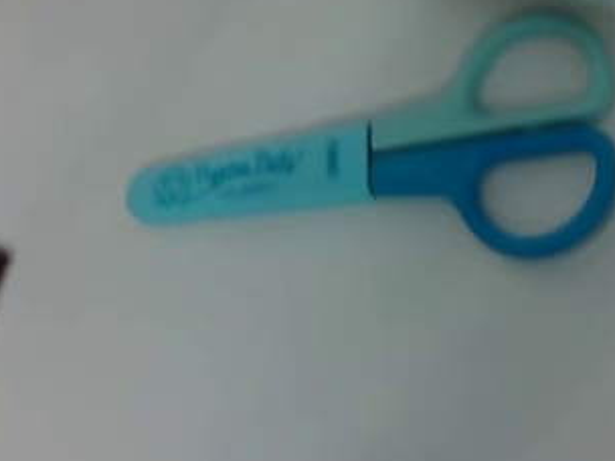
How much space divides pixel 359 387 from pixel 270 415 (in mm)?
23

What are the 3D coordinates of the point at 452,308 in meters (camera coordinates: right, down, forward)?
(0.030, 0.016, 0.256)

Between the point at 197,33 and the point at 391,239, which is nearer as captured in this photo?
the point at 391,239

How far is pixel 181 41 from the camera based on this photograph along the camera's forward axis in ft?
1.01

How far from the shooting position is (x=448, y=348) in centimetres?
25.5

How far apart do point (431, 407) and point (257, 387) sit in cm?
4.4

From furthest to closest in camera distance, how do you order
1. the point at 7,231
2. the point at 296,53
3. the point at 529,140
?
1. the point at 7,231
2. the point at 296,53
3. the point at 529,140

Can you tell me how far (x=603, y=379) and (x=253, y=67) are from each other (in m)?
0.12

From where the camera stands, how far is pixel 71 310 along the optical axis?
310 mm

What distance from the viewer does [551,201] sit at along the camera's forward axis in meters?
0.25

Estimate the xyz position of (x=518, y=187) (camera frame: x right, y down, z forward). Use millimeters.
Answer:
(44, -9, 253)

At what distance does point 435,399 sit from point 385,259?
33 mm

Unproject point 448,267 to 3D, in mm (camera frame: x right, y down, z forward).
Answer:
(30, 8, 259)

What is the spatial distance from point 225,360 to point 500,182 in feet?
0.25

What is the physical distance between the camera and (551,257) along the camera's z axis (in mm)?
247

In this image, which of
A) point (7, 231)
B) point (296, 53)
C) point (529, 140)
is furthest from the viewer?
point (7, 231)

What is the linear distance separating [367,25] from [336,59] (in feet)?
0.04

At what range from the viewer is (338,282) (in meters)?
0.27

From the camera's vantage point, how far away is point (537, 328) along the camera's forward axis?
0.24 m

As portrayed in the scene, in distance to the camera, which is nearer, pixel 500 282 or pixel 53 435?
pixel 500 282

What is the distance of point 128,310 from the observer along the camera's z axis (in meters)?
0.30

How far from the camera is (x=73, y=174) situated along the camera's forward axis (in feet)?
1.04
